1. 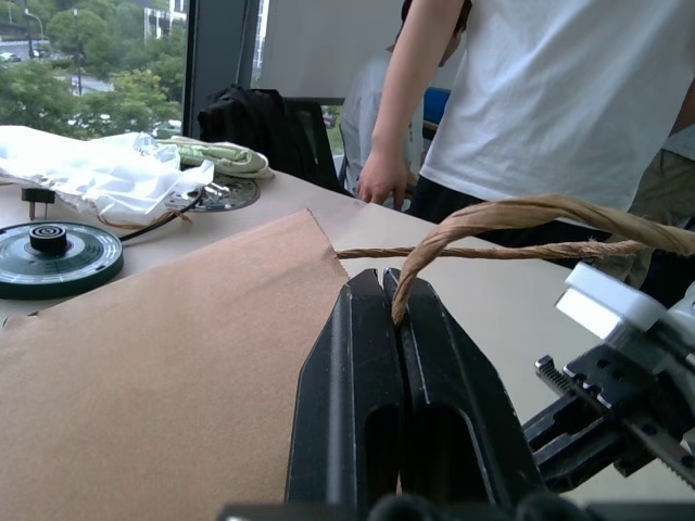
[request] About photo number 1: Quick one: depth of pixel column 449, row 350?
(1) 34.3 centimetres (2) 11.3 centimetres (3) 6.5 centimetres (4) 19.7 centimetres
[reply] 3
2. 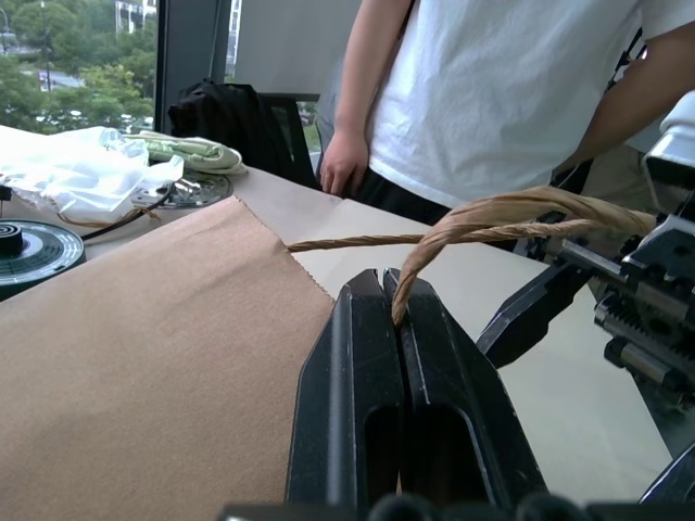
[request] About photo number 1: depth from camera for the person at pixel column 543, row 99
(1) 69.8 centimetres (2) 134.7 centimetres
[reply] 1
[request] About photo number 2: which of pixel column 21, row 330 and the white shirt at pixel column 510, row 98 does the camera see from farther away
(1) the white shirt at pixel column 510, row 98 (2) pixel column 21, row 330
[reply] 1
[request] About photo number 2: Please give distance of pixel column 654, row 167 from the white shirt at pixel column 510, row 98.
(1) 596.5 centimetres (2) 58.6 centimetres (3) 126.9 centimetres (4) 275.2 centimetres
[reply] 2
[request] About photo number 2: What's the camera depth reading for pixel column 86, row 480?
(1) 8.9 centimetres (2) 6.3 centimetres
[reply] 1
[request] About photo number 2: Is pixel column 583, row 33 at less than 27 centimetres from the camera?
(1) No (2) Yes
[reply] 1
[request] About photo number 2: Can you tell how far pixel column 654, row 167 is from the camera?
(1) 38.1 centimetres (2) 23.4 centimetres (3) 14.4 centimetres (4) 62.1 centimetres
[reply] 3
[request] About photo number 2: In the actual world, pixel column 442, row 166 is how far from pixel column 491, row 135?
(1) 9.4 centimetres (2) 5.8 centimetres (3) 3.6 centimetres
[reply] 1
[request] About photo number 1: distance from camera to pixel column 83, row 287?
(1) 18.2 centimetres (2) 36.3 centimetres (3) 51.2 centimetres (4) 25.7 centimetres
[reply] 2
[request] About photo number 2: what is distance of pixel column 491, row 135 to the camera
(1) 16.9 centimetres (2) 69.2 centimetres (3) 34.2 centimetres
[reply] 2
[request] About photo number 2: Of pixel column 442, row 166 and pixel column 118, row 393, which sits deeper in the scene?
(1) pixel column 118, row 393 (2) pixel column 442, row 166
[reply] 2
